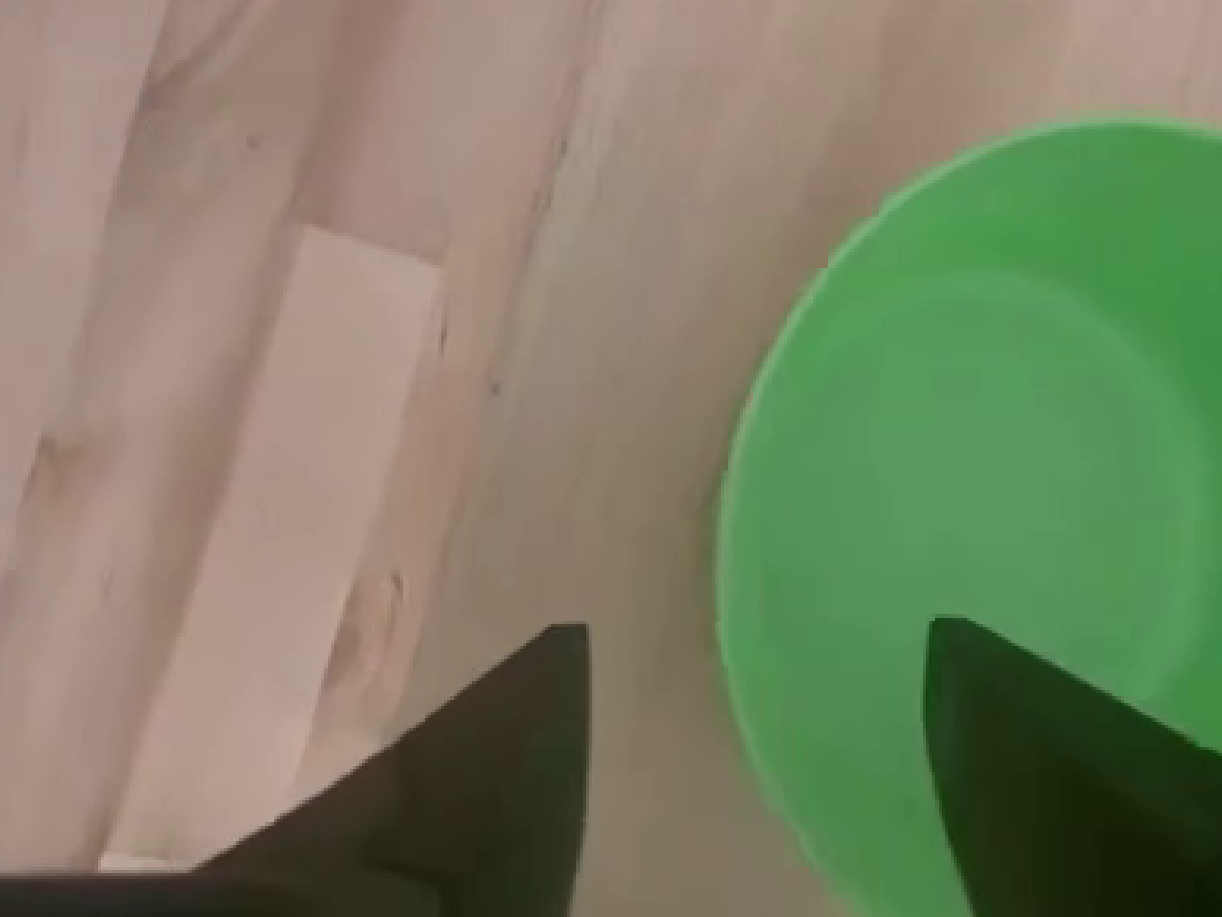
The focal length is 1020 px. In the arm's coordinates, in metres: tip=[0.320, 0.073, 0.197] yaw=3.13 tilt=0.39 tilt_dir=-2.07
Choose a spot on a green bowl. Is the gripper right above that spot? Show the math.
Green bowl: pixel (1103, 515)
Going straight down, the gripper lands at: (659, 594)
Gap right in the picture ~ 0.082 m
Gap up in the picture ~ 0.013 m
Picture right, in the arm's axes = (cos(yaw), sin(yaw)) = (cos(3.13), sin(3.13)) = (-1.000, 0.012)
Picture up, in the arm's axes = (-sin(yaw), cos(yaw)) = (-0.012, -1.000)
Move = gap right * picture right + gap up * picture up = 0.082 * (-1.000, 0.012) + 0.013 * (-0.012, -1.000) = (-0.082, -0.012) m
Goal = tip + move = (0.320, 0.073) + (-0.082, -0.012) = (0.238, 0.061) m
Distance to move = sqrt((-0.082)**2 + (-0.012)**2) = 0.083 m
Lined up (within 0.02 m)? 0.083 >= 0.02, so no
